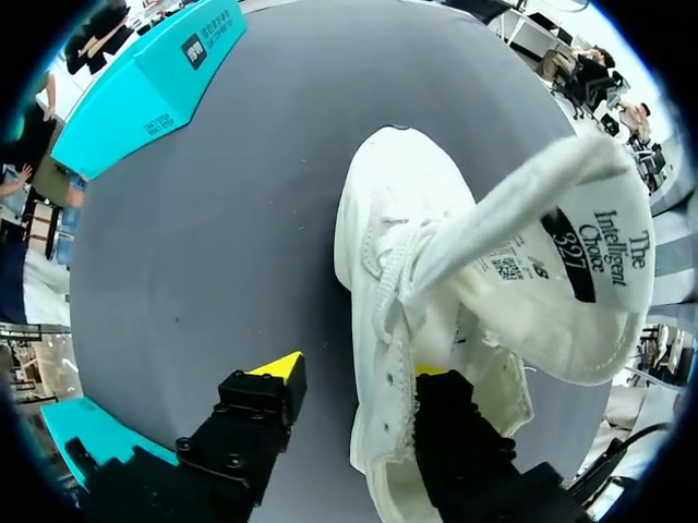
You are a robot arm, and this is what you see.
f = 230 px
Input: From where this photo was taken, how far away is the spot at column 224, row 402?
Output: That's 6.4 cm.
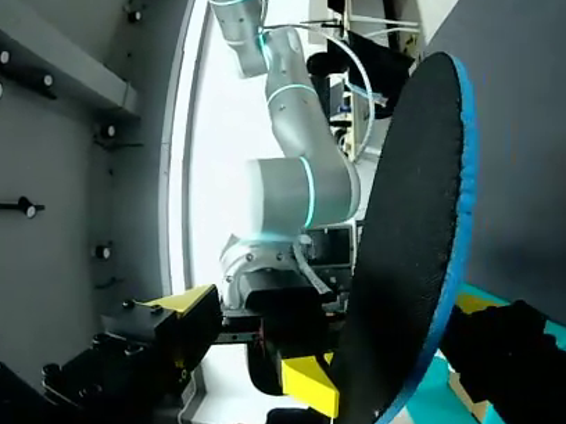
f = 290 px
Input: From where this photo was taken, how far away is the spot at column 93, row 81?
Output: That's 200.1 cm.
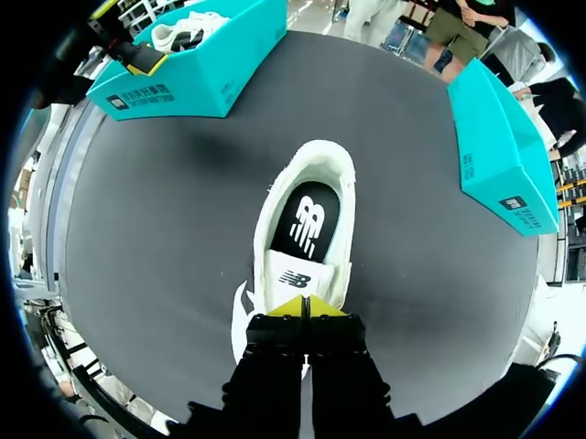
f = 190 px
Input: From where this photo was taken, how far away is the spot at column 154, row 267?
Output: That's 21.8 cm.
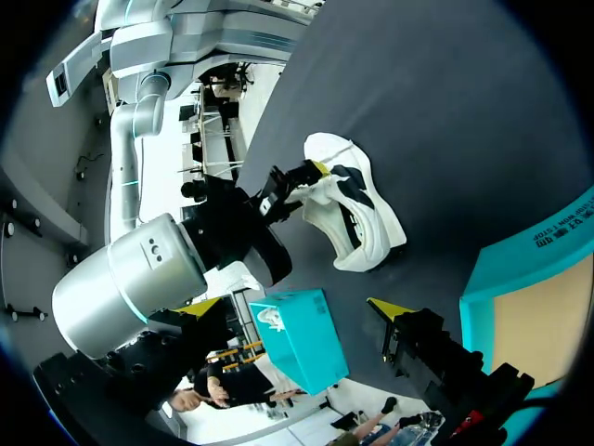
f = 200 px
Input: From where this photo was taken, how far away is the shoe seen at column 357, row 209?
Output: That's 27.6 cm.
